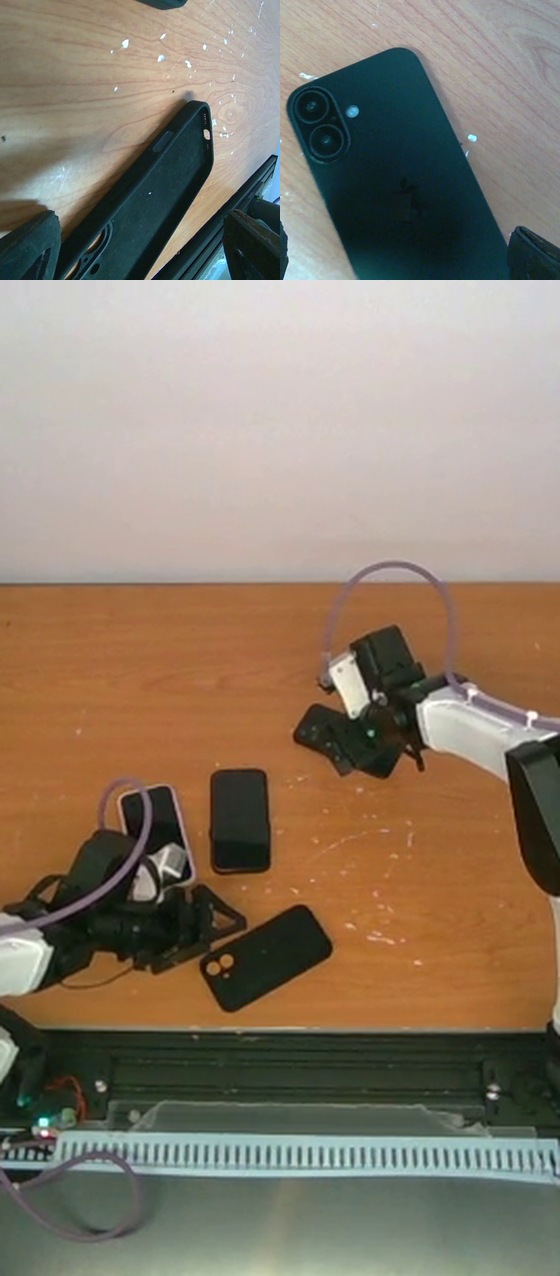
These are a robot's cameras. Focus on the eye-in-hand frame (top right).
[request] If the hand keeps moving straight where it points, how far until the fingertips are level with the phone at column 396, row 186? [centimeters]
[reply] 2.9
